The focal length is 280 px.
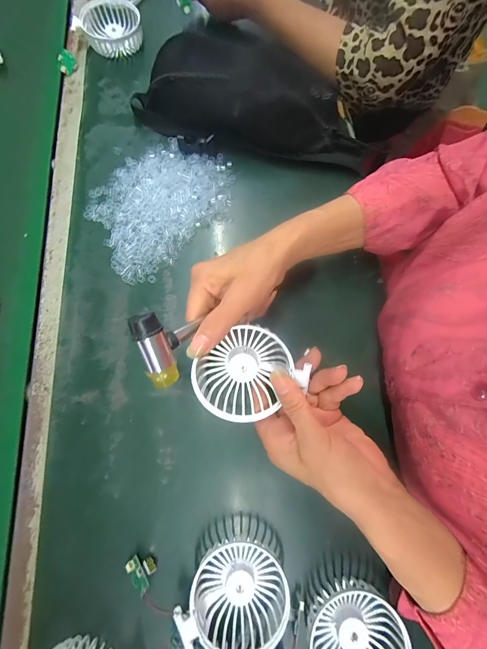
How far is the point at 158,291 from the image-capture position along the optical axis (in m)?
0.357

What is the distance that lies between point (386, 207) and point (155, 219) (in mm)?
269

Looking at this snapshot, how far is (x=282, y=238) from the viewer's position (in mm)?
242

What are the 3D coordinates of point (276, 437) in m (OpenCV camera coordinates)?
(0.029, 0.097, 0.246)

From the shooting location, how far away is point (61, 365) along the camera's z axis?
0.334 metres

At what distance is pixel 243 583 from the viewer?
0.283 metres

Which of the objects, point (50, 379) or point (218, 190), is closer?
point (50, 379)

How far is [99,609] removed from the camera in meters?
0.288

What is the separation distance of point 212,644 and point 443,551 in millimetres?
215

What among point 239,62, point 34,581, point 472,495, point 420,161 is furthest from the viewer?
point 239,62

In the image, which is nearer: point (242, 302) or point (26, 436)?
point (242, 302)

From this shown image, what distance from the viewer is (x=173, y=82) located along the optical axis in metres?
0.336

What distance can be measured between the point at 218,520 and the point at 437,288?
325 millimetres

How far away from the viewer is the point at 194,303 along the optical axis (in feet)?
0.809

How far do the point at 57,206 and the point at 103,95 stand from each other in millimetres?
197

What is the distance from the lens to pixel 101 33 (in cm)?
41.9

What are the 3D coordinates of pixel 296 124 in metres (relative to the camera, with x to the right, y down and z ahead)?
(0.071, -0.268, 0.359)

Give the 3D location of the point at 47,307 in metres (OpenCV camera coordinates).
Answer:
(-0.245, -0.023, 0.352)

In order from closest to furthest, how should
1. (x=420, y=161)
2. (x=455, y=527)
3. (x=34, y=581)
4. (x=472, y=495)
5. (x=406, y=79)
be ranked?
(x=472, y=495) → (x=455, y=527) → (x=420, y=161) → (x=34, y=581) → (x=406, y=79)

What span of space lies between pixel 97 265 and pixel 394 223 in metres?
0.351

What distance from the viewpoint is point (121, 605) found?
287mm

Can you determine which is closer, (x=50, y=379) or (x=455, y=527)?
(x=455, y=527)

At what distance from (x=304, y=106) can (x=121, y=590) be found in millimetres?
584
